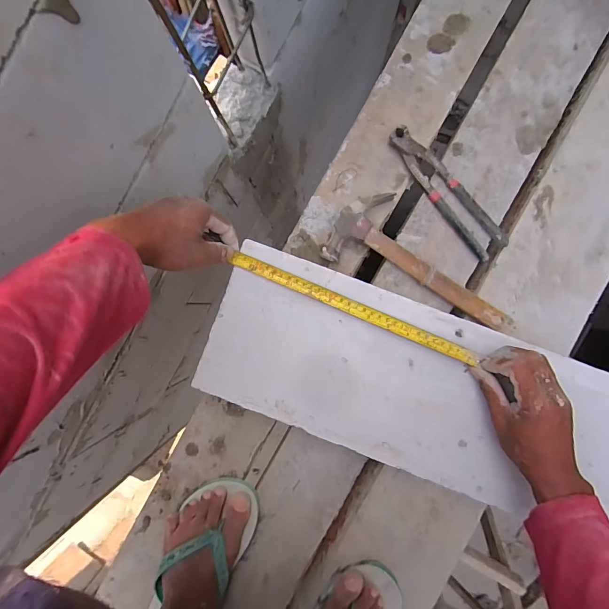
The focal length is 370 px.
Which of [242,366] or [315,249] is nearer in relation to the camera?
[242,366]

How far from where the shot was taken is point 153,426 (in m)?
1.102

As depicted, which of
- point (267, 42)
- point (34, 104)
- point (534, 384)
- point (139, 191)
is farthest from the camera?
point (267, 42)

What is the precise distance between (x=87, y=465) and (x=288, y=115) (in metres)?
0.914

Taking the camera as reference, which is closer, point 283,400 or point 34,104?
point 34,104

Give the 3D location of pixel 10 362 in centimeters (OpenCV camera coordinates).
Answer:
(-18.6, 3.7, 23.1)

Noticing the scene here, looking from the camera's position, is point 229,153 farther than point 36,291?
Yes

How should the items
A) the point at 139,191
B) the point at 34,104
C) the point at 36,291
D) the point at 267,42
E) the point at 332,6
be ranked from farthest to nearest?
the point at 332,6
the point at 267,42
the point at 139,191
the point at 34,104
the point at 36,291

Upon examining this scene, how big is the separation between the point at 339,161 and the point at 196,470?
49.8 cm

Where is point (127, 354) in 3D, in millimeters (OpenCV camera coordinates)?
(-339, 95, 701)

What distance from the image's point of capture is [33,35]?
27.8cm

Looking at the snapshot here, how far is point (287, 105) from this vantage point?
0.827m

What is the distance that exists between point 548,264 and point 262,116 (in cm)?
56.0

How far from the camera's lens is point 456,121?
1.766ft

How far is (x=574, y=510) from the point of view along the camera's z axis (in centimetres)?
34.1

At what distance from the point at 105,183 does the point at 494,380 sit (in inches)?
19.55

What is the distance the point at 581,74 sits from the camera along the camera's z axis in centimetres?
51.0

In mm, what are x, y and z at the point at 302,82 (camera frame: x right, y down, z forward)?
(-4, -517, 851)

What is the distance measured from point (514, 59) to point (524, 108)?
7.3cm

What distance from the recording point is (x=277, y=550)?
524mm

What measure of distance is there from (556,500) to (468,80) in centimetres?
54.2

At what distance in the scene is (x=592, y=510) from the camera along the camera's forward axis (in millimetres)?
345

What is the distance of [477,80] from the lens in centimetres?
52.4
